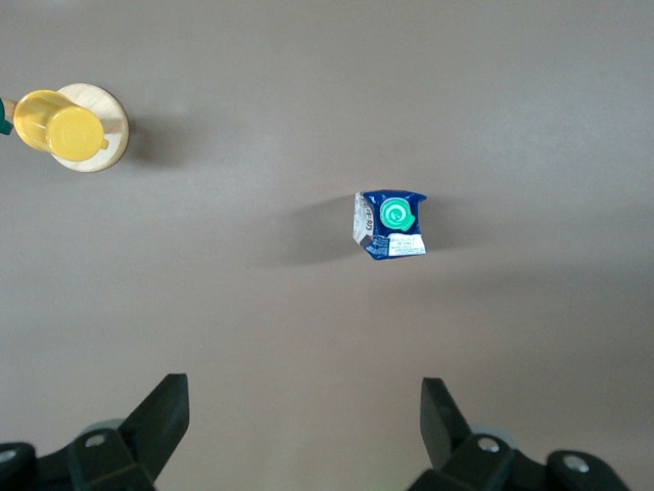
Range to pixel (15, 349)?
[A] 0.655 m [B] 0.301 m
A
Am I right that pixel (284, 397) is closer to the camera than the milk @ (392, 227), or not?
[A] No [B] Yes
A
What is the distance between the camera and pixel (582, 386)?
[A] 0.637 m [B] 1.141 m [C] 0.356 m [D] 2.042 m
A
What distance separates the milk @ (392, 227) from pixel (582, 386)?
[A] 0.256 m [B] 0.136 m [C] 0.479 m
C
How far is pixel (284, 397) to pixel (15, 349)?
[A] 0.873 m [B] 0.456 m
B
